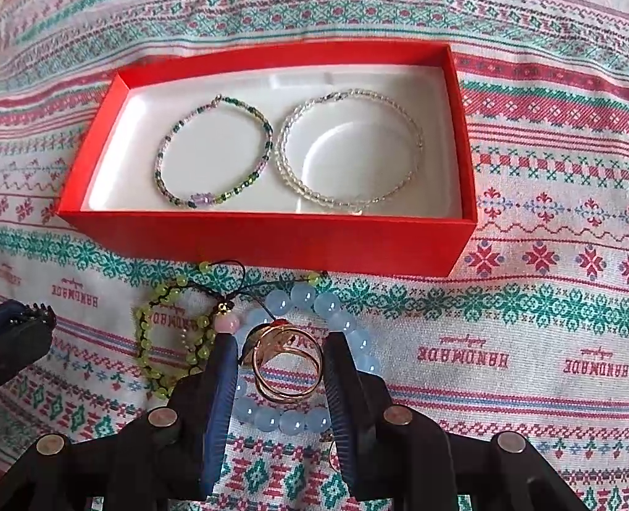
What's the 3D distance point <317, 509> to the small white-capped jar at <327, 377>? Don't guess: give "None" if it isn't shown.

None

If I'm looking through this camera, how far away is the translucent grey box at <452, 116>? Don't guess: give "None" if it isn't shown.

None

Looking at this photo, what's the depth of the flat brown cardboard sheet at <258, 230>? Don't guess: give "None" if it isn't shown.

None

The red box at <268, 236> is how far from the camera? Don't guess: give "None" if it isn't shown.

~14.8 cm

